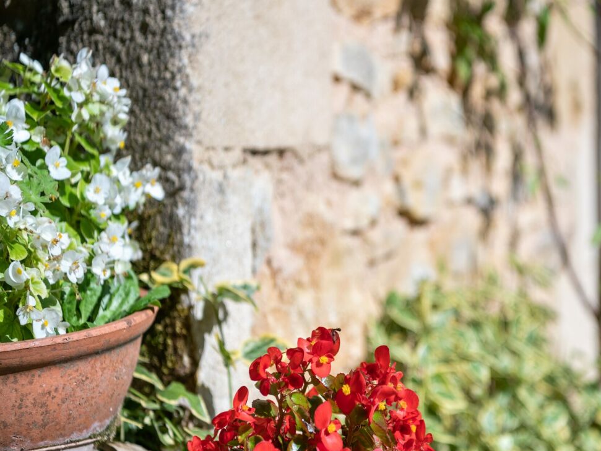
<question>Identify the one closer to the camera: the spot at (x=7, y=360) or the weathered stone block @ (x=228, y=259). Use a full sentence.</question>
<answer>Of the weathered stone block @ (x=228, y=259) and the spot at (x=7, y=360), the one nearer the lens is the spot at (x=7, y=360).</answer>
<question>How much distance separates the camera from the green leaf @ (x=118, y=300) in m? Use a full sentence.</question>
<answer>The camera sees the green leaf @ (x=118, y=300) at a depth of 1.3 m.</answer>
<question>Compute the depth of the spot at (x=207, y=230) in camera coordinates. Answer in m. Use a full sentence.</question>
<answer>The spot at (x=207, y=230) appears at a camera distance of 1.4 m.</answer>
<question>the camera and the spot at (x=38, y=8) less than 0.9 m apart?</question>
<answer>No</answer>
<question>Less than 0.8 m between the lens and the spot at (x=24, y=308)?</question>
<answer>No</answer>
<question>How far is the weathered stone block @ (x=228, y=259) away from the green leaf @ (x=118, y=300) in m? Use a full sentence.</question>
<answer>The 3D distance between the weathered stone block @ (x=228, y=259) and the green leaf @ (x=118, y=300) comes to 0.2 m.</answer>
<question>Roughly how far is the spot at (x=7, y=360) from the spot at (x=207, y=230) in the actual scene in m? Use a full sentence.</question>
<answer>A string stretched from the spot at (x=7, y=360) to the spot at (x=207, y=230) would measure 0.3 m.</answer>
